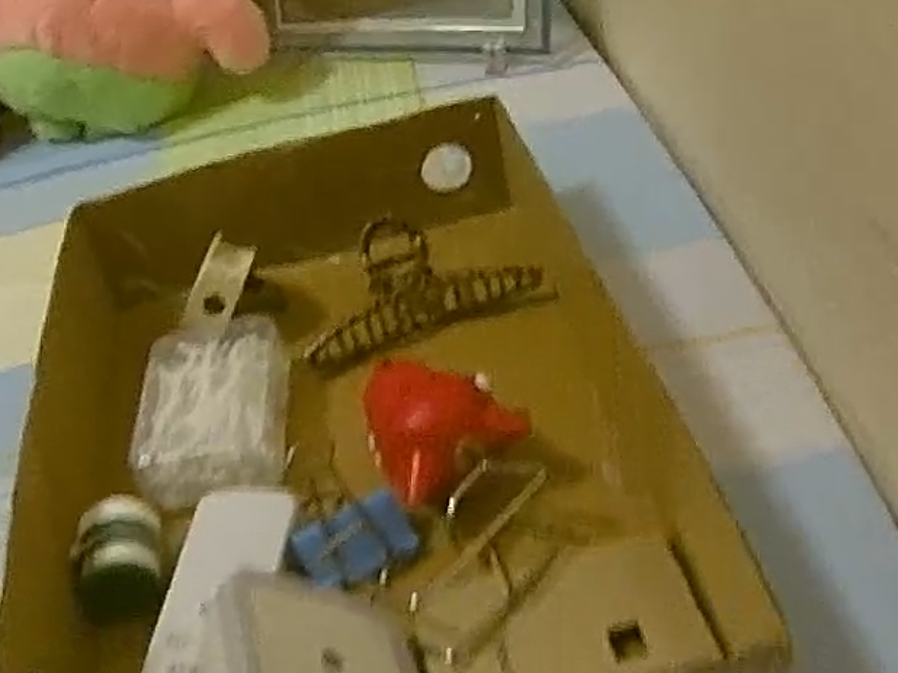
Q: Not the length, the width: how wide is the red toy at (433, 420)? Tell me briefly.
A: Around 1.8 inches across.
